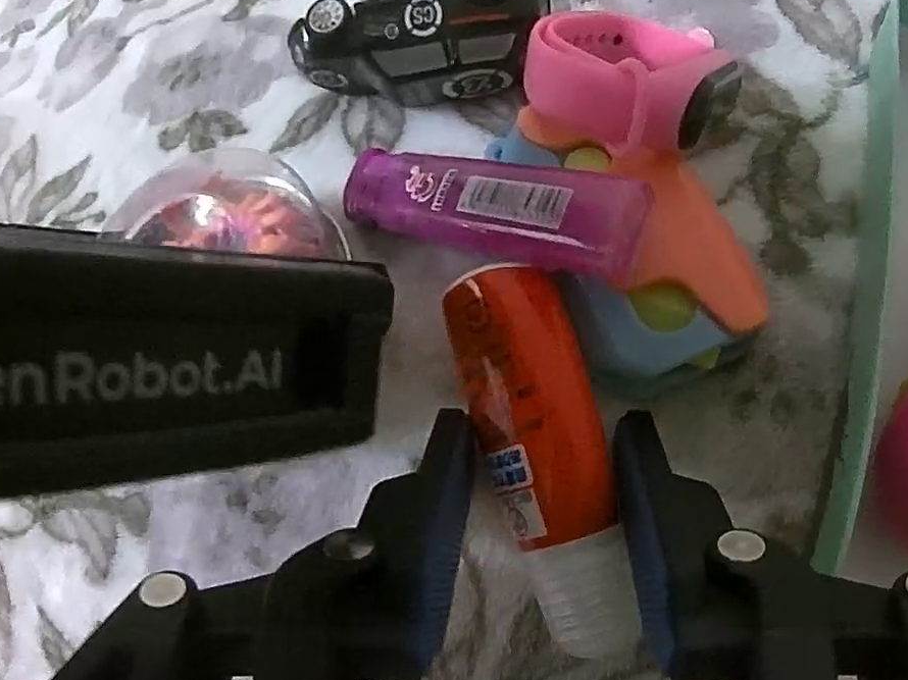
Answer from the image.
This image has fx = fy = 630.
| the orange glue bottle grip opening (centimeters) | 2 |
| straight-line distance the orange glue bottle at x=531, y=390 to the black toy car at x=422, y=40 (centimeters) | 9 |
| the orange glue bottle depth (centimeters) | 11 |
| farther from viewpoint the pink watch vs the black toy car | black toy car |
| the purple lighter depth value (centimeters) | 12 |
